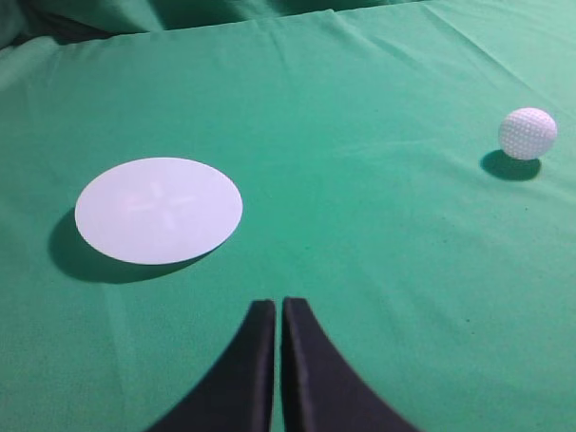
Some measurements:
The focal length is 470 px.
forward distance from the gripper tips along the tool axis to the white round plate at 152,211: 0.22 m.
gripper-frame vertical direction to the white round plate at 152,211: Down.
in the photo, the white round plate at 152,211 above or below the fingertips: Above.
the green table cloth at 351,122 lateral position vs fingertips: 0.07 m to the right.
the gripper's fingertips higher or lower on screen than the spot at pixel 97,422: Higher.
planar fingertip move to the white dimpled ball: 0.19 m to the right and 0.00 m up.
